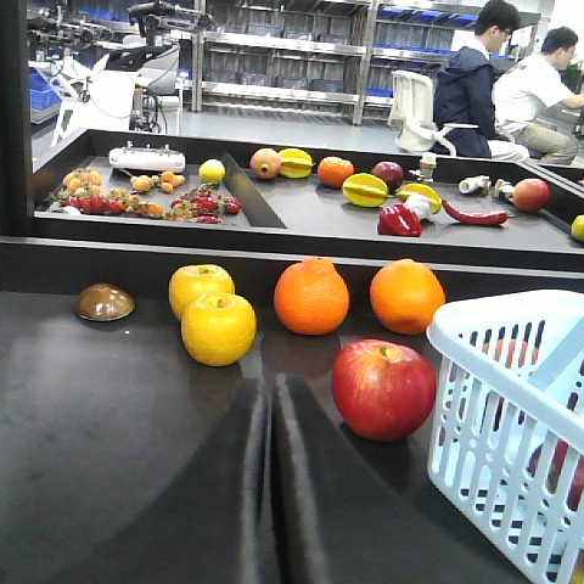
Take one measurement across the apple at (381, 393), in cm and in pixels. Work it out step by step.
True size ~ 9.2 cm
Opposite edges: (374, 440), (390, 342)
Size in pixels = sqrt((390 - 374)**2 + (440 - 342)**2) = 99 px
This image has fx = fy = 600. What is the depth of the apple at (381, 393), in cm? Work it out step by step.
Depth = focal length * true size / size in pixels = 600 * 9.2 / 99 = 55.8 cm
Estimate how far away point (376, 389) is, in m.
0.539
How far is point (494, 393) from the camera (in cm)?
42.9
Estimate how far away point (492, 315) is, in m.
0.511
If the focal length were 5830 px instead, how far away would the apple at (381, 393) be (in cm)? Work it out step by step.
Depth = focal length * true size / size in pixels = 5830 * 9.2 / 99 = 541.8 cm
